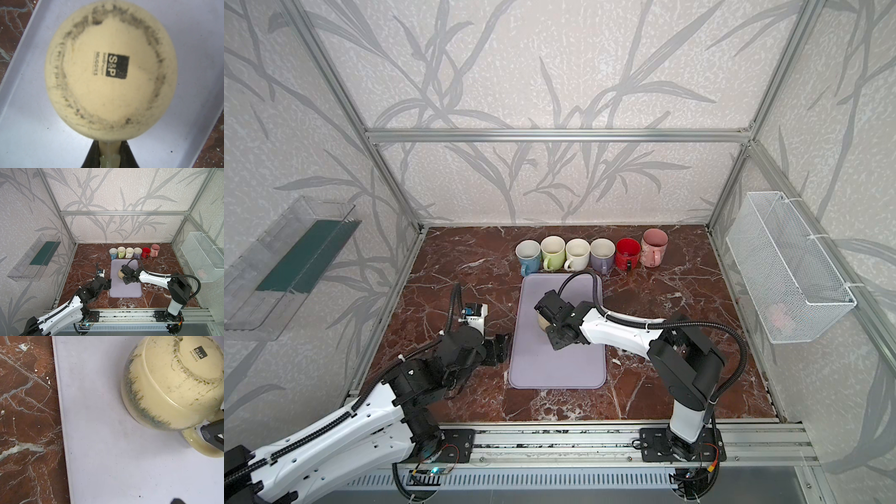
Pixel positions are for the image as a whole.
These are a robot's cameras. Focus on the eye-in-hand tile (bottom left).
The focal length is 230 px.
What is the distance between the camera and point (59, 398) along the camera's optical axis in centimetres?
23.6

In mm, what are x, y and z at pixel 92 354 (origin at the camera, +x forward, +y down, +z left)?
(277, -78, 26)

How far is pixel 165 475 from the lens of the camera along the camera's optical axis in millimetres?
267

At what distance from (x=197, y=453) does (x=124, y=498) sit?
10.5 cm

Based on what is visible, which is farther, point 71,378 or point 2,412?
point 71,378

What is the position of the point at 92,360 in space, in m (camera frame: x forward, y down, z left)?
(0.274, -0.069, 0.026)

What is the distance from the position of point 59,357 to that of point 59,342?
0.021 meters

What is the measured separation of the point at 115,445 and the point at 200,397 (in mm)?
98

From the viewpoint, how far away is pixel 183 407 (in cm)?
21.1

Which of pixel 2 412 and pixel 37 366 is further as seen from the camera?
pixel 37 366

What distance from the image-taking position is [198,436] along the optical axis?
261 millimetres

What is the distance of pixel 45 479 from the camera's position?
0.224 metres

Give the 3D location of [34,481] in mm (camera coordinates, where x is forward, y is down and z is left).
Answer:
(219, 54, 75)

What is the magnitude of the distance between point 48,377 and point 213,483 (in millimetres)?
219

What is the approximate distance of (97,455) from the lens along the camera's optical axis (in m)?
0.244

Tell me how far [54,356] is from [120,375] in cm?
8.5

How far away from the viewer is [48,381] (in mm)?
250

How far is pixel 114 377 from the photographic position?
0.279 m

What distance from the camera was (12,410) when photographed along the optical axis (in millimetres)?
228

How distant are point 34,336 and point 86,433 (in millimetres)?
128
